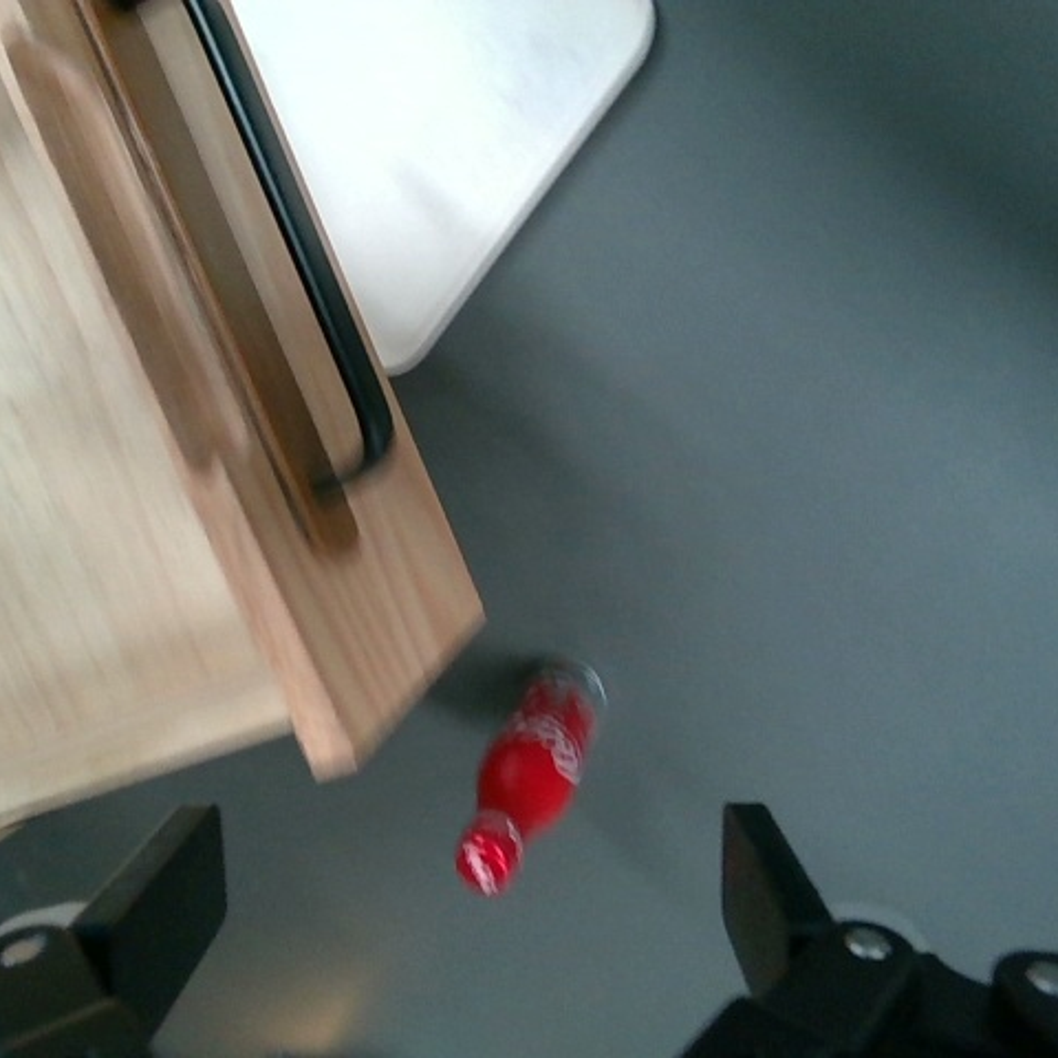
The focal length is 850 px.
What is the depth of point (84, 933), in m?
0.107
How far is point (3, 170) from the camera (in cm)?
32.6
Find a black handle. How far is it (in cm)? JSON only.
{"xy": [254, 109], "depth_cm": 23.3}
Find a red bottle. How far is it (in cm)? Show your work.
Pixel: (530, 772)
Edges: (485, 755), (570, 798)
Span in the image = sqrt((570 - 485)^2 + (798 - 755)^2) = 95 px
True span: about 5.1 cm
Distance from the camera = focal length * true span / span in the image = 850 * 5.1 / 95 = 45.6 cm
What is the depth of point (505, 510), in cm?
54.6
